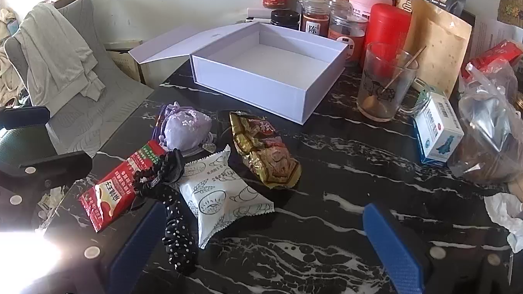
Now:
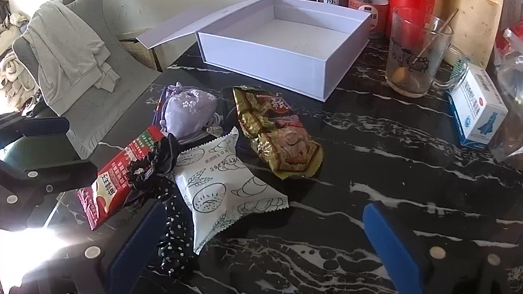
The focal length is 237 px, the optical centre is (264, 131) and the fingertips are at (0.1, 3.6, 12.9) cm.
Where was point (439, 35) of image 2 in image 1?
[405, 70]
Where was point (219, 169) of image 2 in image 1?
[220, 179]
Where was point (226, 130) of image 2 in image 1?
[220, 147]
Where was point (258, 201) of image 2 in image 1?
[250, 206]
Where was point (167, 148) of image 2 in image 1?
[173, 161]
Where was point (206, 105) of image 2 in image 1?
[203, 125]
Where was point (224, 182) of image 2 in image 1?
[224, 190]
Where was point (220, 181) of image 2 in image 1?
[221, 189]
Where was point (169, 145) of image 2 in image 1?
[177, 159]
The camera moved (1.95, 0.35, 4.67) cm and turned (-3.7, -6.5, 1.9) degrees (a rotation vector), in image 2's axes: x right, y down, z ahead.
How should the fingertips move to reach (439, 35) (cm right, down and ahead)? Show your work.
Match in image 1: (405, 70)
Lens distortion: too large to triangulate
Depth ≈ 20.8 cm
Right of the camera ≈ 21.0 cm
Down from the camera ≈ -11.5 cm
Offset = (right, down, depth) - fingertips = (21.0, -11.5, 20.8) - (0.1, 3.6, 12.9) = (20.9, -15.1, 7.9) cm
Between the fingers? no
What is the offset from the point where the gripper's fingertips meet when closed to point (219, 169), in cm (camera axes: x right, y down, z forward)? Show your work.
Match in image 1: (220, 179)
Lens distortion: small
With the camera's turn undone = (220, 179) rotated by (3.7, 6.5, -1.9) degrees = (249, 164)
Disparity in x = 249 - 219 = 30 px
Pixels from centre = 249 - 264 = -15 px
Depth = (focal length × move right - pixels from centre × move ahead) / disparity = (237 × 1.95 - (-15) × 4.67) / 30 = (462.15 - (-70.05)) / 30 = 532.2 / 30 = 17.7 cm
Right of the camera = (x - centre x) × depth / focal length = (219 - 264) × 17.7 / 237 = -3.4 cm
Down from the camera = (y - centre y) × depth / focal length = (169 - 131) × 17.7 / 237 = 2.8 cm
Offset = (right, down, depth) - fingertips = (-3.4, 2.8, 17.7) - (0.1, 3.6, 12.9) = (-3.5, -0.8, 4.8) cm
Between the fingers? no
